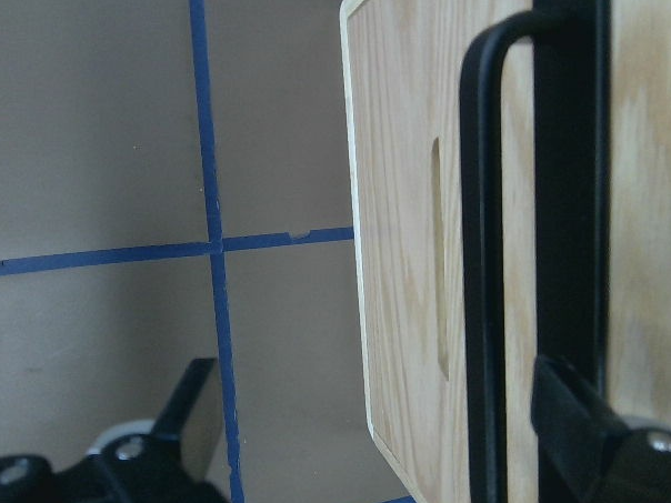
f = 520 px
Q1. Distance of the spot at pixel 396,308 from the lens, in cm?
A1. 31.1 centimeters

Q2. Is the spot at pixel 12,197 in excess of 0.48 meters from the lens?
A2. no

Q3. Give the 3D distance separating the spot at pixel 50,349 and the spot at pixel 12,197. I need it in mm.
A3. 99 millimeters

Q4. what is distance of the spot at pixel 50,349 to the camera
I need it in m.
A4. 0.337 meters

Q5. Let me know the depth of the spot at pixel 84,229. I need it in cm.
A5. 33.2 centimeters

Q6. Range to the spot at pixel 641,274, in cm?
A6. 13.7 centimeters

